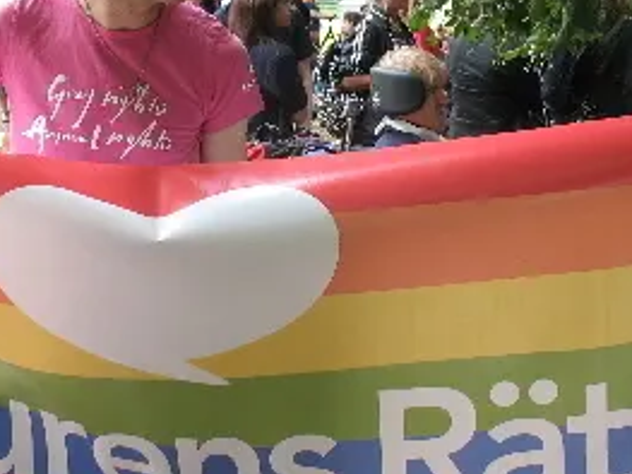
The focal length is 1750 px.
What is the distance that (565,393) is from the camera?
358 centimetres

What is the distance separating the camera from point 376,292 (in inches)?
143

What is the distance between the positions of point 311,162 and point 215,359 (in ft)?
1.50

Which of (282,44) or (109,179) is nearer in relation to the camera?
(109,179)

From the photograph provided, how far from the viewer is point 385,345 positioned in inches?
143

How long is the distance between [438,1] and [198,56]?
1811mm

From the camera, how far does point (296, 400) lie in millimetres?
3643

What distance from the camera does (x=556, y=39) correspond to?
512 cm

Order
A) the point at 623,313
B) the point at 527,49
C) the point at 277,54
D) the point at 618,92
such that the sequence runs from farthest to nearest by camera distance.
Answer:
the point at 277,54
the point at 618,92
the point at 527,49
the point at 623,313

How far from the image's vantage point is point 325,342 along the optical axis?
3.64 meters

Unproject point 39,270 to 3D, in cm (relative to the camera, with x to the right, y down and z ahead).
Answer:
(-57, 7, 365)

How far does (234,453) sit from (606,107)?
11.1 feet

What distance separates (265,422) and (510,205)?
68cm

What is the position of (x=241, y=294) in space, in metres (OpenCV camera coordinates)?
(-0.15, 0.12, 3.62)

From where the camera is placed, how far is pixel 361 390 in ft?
11.9

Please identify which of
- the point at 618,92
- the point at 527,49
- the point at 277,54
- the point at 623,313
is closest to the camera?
the point at 623,313

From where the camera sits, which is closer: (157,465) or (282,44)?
(157,465)

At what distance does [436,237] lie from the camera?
361 centimetres

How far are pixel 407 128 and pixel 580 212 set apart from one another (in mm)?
2371

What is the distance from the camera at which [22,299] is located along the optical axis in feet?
12.0

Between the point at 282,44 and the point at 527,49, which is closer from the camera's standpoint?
the point at 527,49

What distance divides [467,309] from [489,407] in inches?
8.2

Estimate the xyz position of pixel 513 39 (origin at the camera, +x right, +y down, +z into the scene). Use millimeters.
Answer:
(592, -592, 5258)
